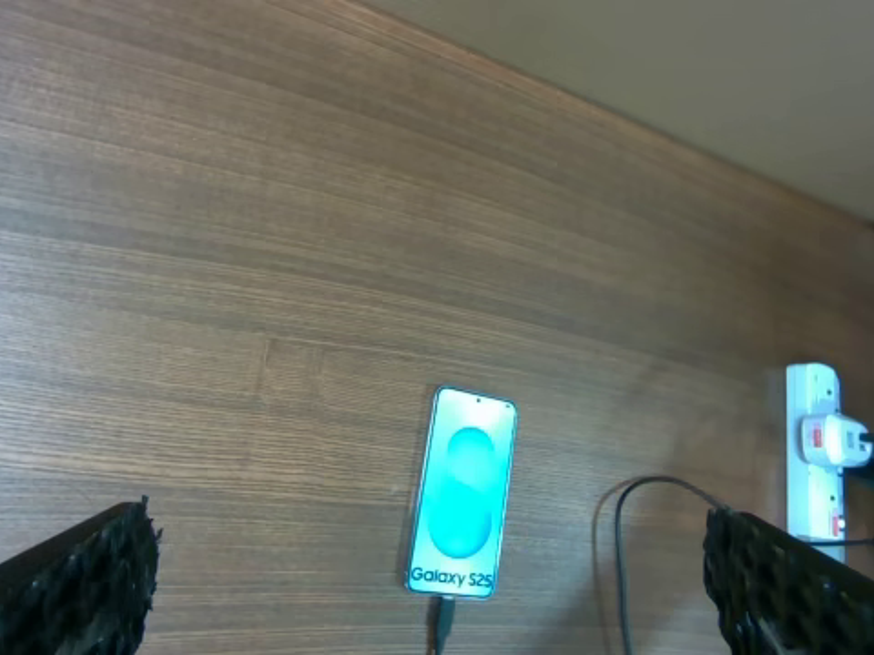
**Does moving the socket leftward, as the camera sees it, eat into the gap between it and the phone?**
yes

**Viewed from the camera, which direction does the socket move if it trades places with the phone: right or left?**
left

